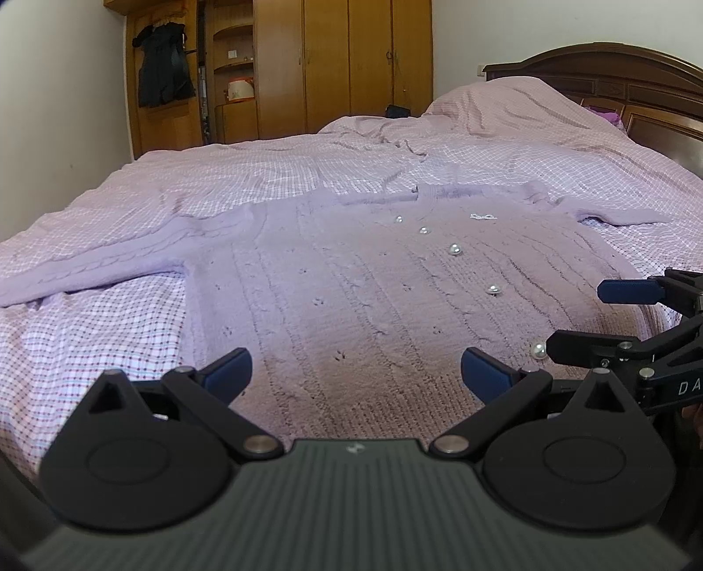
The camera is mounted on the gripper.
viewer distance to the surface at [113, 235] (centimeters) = 39.9
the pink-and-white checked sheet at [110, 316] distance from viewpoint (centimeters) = 22.9
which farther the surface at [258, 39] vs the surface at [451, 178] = surface at [258, 39]
